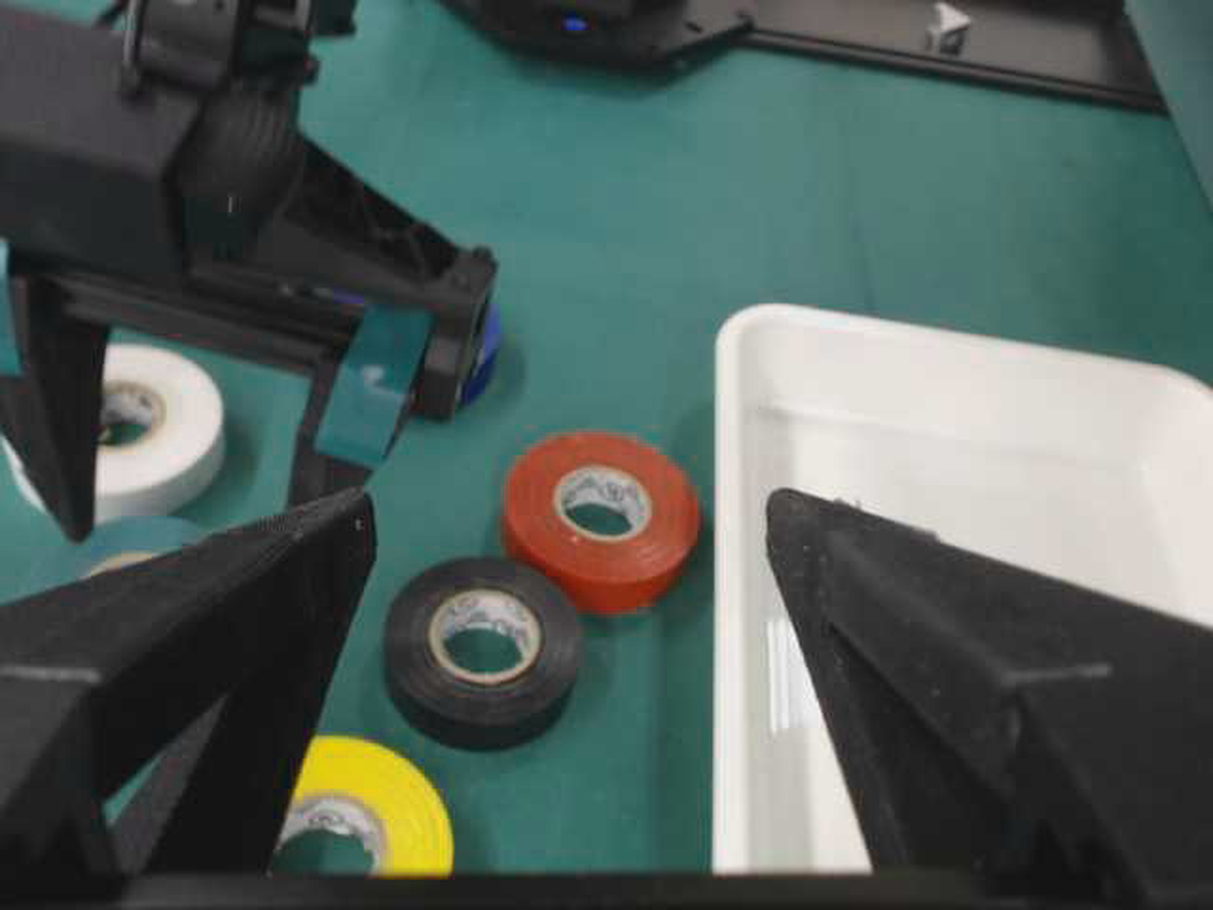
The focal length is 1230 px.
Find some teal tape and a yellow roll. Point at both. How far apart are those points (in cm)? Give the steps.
Teal tape: pixel (368, 397), depth ≈ 30.6 cm
Yellow roll: pixel (361, 791), depth ≈ 35.5 cm
Offset in the image plane ≈ 11.2 cm
Depth offset = 35.5 − 30.6 = 4.9 cm
Distance = √(offset in the image plane² + depth offset²) = √(11.2² + 4.9²) = 12.2 cm
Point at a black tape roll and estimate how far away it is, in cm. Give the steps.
Position in the image: (465, 709)
Opposite edges: (385, 654), (580, 654)
Apparent span = 580 − 385 = 195 px
Actual span ≈ 6.3 cm
Depth = focal length × actual span / apparent span = 1230 × 6.3 / 195 = 39.7 cm
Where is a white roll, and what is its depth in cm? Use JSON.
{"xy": [162, 399], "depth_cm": 44.7}
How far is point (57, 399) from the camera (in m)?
0.324
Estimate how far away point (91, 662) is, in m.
0.092
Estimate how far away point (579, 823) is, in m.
0.378
